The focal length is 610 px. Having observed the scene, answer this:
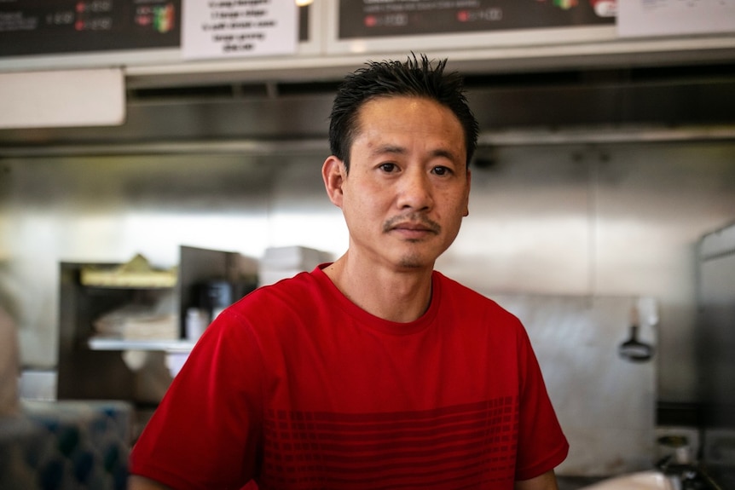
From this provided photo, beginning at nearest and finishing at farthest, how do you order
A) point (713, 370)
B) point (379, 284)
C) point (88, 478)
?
point (88, 478) → point (379, 284) → point (713, 370)

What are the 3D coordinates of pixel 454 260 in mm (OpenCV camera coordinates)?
(342, 60, 2367)

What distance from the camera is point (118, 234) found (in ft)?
8.56

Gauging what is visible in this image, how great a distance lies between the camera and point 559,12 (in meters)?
1.50

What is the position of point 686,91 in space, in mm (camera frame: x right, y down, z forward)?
(962, -462, 1822)

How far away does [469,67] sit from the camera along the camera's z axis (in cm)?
161

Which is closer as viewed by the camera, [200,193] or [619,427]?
[619,427]

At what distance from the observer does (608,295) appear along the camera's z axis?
7.29ft

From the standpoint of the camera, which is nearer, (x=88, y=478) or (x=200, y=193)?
(x=88, y=478)

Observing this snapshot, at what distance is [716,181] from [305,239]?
1563 millimetres

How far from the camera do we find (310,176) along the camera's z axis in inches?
98.3

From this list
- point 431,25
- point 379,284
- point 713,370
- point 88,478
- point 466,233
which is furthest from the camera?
point 466,233

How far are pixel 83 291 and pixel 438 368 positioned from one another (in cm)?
192

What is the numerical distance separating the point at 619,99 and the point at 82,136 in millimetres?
2123

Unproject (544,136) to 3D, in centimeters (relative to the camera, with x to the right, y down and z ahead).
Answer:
(67, -41, 229)

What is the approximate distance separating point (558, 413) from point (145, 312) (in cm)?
164

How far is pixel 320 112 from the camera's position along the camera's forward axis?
2113 mm

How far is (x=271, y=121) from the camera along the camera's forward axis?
7.41 feet

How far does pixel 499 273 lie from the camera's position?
7.69 ft

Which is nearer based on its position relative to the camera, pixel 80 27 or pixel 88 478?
pixel 88 478

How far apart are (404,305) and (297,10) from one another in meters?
0.95

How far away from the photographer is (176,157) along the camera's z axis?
259 centimetres

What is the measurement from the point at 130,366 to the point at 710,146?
2.41m
